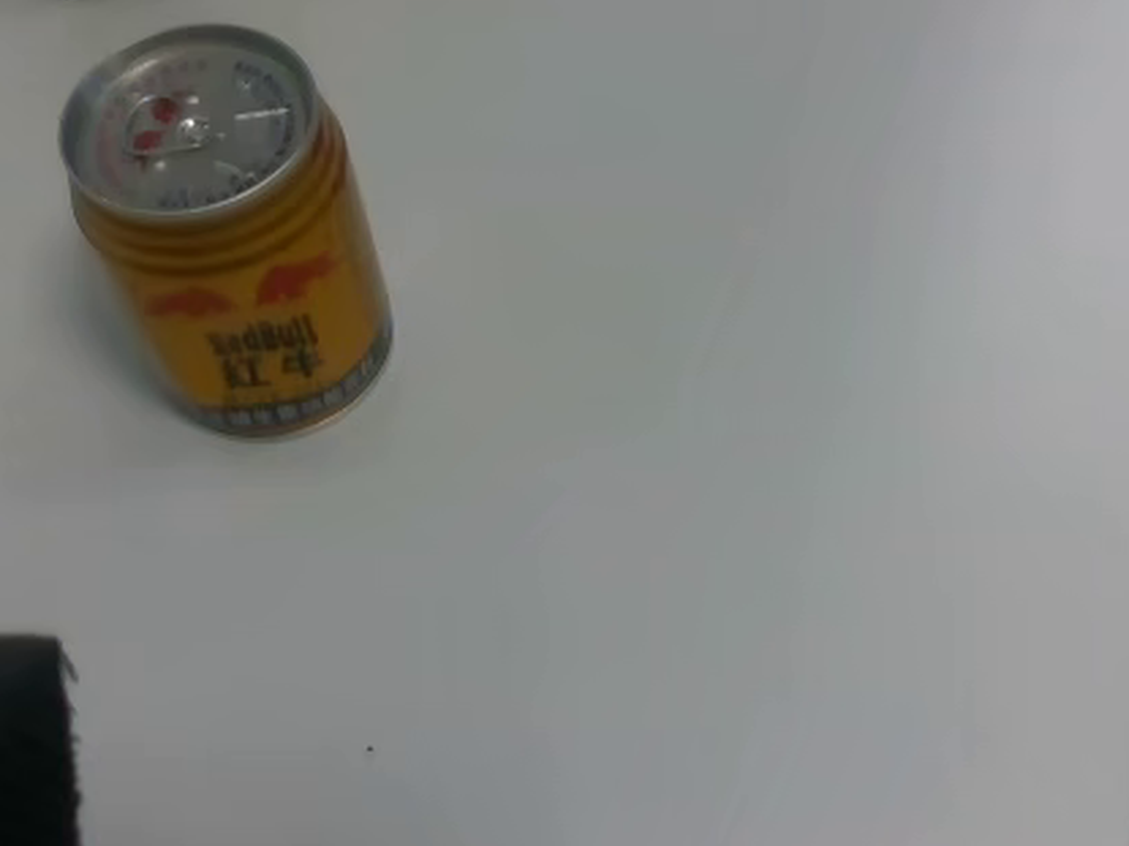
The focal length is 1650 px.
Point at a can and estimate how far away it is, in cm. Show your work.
Pixel: (202, 140)
Opposite edges: (137, 45), (341, 411)
Apparent size = sqrt((341 - 137)^2 + (411 - 45)^2) = 419 px
Real size: about 10.7 cm
Depth = focal length * real size / apparent size = 1650 * 10.7 / 419 = 42.1 cm
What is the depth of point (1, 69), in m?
0.53
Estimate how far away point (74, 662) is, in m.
0.41
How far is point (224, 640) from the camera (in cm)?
40.6
